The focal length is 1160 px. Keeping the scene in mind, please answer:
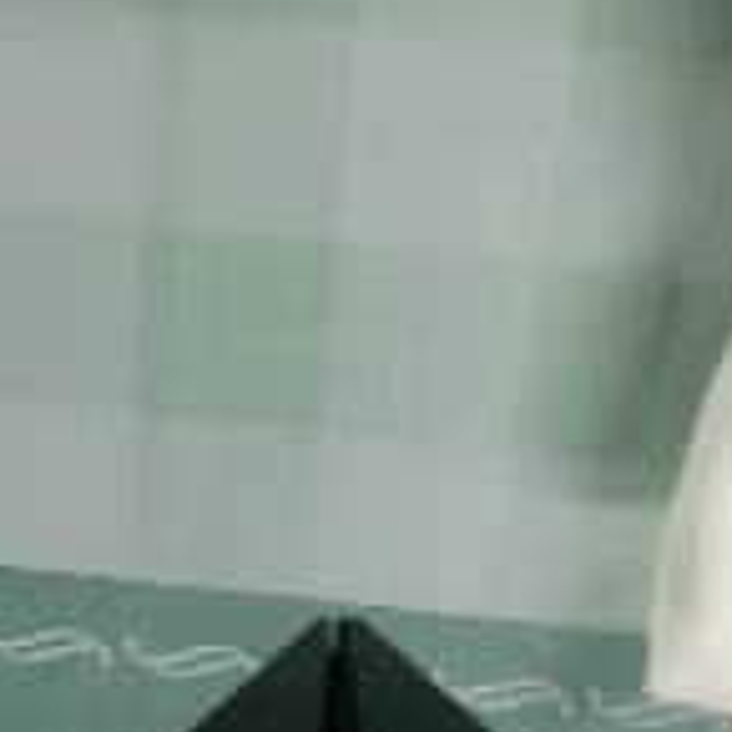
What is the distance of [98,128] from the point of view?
23.1 centimetres

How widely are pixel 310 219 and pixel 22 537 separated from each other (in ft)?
0.33

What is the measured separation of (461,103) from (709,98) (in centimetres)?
4.7

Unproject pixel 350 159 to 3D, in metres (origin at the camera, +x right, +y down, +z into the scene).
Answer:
(-0.003, -0.041, 0.233)

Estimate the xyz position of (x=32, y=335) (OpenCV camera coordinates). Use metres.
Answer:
(-0.071, -0.006, 0.245)

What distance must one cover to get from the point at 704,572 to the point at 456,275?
8.7cm

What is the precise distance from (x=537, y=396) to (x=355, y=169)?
6.2cm

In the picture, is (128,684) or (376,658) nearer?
(376,658)

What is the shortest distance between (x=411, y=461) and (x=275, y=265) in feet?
0.17

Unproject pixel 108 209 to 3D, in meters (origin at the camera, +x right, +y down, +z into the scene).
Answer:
(-0.052, -0.032, 0.236)

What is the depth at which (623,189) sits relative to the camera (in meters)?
0.23

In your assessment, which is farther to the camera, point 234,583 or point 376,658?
point 234,583

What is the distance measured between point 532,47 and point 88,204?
9.3 cm

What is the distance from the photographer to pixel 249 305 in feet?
0.79

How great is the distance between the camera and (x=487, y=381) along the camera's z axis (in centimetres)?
24.7

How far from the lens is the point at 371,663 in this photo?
171mm

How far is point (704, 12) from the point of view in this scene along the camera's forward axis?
0.732 feet

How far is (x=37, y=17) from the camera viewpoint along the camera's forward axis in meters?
0.22

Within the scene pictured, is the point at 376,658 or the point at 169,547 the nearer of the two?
the point at 376,658

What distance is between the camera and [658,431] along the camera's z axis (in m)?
0.25

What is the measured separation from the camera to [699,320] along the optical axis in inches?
9.57
